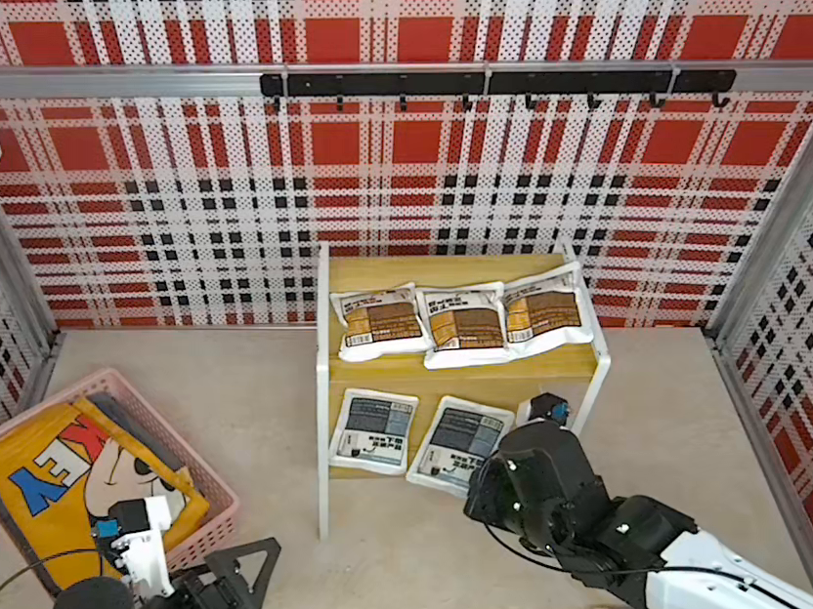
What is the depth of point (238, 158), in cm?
103.1
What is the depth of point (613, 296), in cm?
124.7
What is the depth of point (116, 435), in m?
0.992
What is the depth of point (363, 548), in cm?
97.8
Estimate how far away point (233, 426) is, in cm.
110.9
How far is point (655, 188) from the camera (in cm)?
108.1
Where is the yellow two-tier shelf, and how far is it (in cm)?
(426, 354), 73.0 cm
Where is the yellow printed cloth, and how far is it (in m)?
(51, 479), 0.953 m
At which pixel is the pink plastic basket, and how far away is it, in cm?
(108, 388), 108.9 cm
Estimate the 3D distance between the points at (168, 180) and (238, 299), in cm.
25.9
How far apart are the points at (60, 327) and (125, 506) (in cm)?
75.8
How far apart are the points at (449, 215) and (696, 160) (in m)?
0.363
